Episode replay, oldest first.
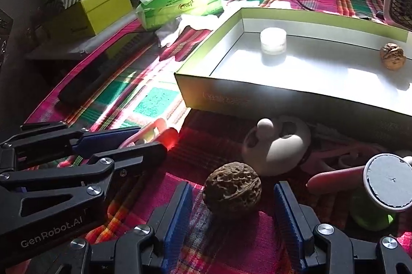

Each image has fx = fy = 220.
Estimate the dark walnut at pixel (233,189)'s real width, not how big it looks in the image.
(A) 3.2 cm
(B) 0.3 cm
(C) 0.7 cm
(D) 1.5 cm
(A)
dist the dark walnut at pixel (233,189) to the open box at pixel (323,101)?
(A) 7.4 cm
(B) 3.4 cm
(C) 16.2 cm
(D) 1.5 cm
(A)
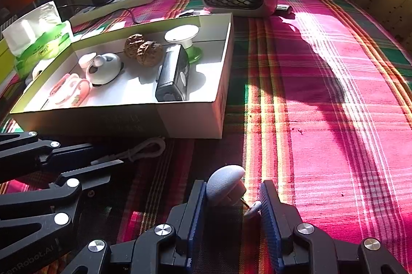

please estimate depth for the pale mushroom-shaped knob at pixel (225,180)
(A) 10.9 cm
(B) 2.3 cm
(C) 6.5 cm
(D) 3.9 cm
(A)
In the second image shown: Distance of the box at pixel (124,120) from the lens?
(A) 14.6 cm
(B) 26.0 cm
(A)
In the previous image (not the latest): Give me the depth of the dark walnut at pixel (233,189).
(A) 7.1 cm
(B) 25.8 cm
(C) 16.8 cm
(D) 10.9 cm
(D)
